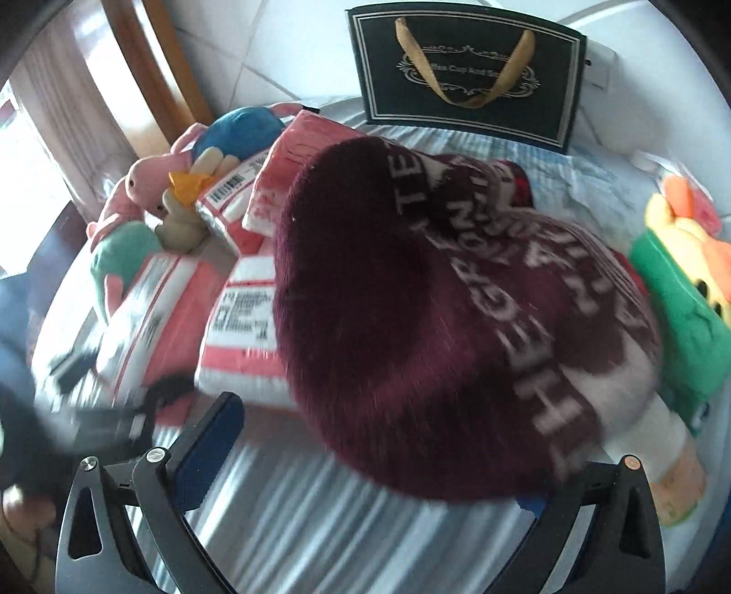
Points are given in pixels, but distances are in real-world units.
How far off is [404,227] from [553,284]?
0.062 m

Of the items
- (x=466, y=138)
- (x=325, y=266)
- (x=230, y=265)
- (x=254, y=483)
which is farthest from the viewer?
(x=466, y=138)

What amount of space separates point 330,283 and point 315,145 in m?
0.093

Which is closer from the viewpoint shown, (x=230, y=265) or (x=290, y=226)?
(x=290, y=226)

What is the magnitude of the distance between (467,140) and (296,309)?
32.1cm

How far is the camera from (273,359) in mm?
118

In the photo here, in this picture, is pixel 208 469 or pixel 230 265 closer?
pixel 208 469

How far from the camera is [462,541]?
0.104m

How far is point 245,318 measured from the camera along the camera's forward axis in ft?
0.430

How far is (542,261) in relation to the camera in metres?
0.087

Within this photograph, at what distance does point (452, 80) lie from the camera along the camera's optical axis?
226mm

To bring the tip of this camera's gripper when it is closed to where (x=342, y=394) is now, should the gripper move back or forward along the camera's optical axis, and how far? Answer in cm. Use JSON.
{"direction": "back", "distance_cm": 5.9}

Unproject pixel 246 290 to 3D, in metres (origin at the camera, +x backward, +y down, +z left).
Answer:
(-0.141, -0.011, 0.060)

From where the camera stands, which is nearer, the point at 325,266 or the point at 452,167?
the point at 325,266

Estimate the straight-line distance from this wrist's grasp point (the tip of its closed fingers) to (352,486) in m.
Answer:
0.057

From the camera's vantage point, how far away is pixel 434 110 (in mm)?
275

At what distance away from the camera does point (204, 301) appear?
0.157 m

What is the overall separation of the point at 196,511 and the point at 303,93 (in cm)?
68.3

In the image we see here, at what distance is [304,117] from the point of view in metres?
0.145

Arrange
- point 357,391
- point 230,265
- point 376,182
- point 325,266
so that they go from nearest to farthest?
1. point 357,391
2. point 325,266
3. point 376,182
4. point 230,265

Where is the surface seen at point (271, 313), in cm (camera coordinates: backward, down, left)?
(-13.0, 0.1, 4.2)

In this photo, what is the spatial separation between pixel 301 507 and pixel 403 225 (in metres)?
0.154

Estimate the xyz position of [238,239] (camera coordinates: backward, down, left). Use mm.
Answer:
(-180, -50, 85)

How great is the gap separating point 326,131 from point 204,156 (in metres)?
0.130

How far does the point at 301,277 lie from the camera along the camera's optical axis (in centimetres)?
8.6

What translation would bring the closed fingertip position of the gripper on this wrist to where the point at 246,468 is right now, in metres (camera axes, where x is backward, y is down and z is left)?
(-0.013, 0.059, 0.070)

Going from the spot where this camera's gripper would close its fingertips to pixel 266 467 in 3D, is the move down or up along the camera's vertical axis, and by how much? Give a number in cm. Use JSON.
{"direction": "down", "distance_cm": 5.5}
